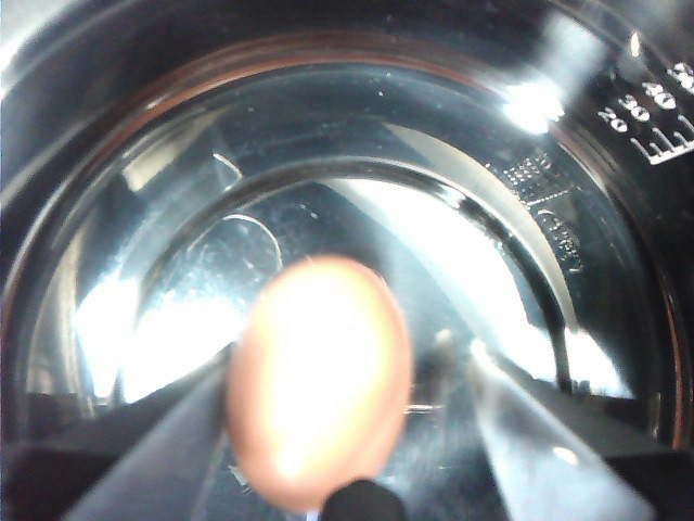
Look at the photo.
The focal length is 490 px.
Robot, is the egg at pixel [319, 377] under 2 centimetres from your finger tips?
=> no
